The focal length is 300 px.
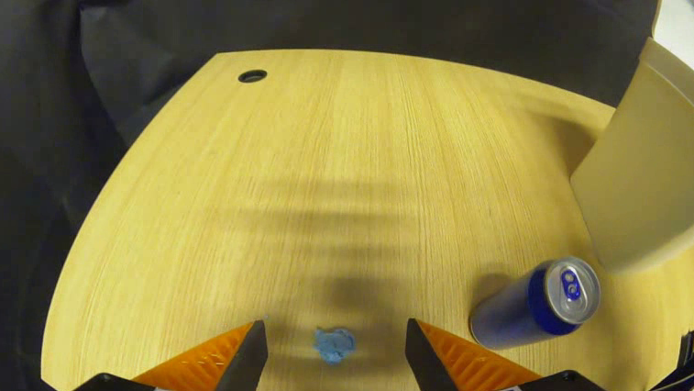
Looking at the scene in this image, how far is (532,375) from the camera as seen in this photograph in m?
0.076

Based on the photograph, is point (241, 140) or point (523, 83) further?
point (523, 83)

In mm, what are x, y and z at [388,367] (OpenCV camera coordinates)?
(30, 136, 171)

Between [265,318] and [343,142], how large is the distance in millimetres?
215

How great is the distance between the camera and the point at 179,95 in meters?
0.376

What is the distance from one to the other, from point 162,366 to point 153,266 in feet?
0.514

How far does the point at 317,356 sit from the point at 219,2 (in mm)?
572

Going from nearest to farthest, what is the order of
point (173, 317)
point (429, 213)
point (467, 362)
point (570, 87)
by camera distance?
point (467, 362) → point (173, 317) → point (429, 213) → point (570, 87)

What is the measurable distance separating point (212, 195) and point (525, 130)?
1.371 ft

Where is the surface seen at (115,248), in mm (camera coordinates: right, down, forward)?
(-220, 56, 213)

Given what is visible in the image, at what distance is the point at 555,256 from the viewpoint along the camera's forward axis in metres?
0.232

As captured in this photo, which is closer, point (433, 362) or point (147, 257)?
point (433, 362)

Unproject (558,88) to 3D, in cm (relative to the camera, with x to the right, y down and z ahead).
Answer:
(48.9, -28.2, 50.3)

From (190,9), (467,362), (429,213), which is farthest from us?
(190,9)

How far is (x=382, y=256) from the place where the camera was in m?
0.229

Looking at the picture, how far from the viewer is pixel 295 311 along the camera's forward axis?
196 mm

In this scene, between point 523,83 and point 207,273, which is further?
point 523,83

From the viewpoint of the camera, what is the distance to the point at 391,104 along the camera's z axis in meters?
0.368

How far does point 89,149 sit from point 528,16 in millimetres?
817

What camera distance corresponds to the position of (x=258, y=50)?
18.78 inches

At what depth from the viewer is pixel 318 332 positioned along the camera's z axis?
186 millimetres

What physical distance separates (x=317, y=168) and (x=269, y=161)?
0.168ft

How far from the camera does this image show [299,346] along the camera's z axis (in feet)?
0.588
